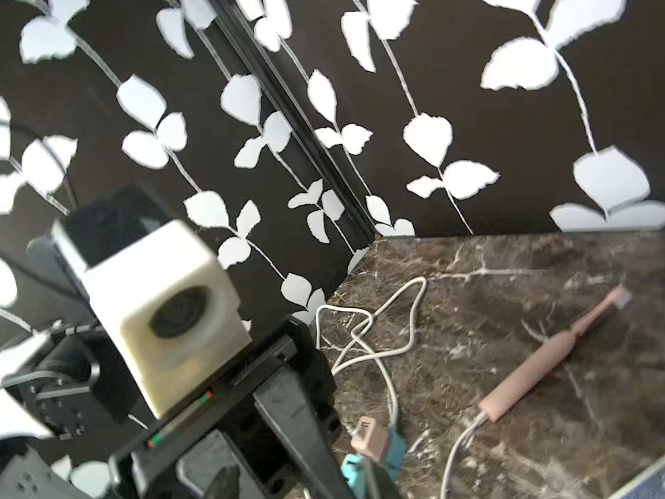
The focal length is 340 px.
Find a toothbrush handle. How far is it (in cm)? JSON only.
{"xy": [547, 356], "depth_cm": 40.1}
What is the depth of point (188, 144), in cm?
72.8
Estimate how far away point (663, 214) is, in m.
0.45
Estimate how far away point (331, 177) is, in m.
0.88
